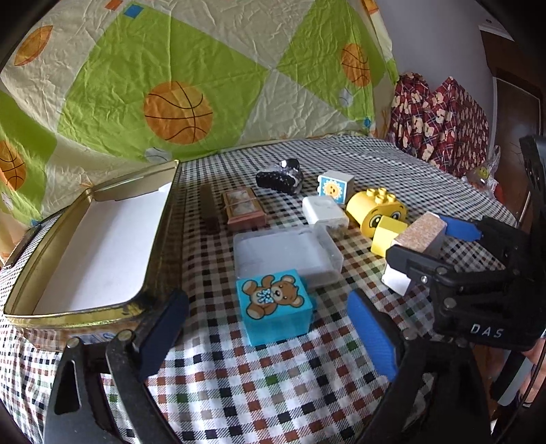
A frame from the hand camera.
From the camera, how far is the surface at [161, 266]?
12.4 centimeters.
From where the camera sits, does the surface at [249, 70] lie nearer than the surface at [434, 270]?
No.
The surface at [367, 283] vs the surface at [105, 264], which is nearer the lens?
The surface at [367, 283].
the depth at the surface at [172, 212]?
18.6 centimeters.
